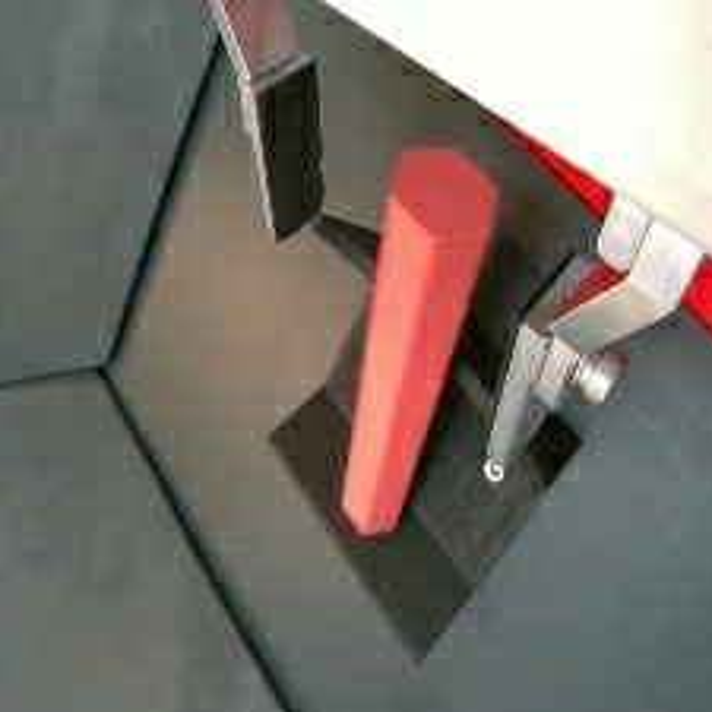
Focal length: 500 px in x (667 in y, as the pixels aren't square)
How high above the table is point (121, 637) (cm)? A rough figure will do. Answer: around 5 cm
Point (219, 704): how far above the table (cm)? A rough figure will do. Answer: around 3 cm
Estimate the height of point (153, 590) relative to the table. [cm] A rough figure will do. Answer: around 3 cm
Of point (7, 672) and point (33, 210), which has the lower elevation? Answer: point (33, 210)
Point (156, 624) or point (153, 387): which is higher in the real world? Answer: point (156, 624)
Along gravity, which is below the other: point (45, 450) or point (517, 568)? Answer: point (517, 568)
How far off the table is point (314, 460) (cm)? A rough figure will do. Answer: around 3 cm
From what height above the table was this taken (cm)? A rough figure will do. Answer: around 24 cm
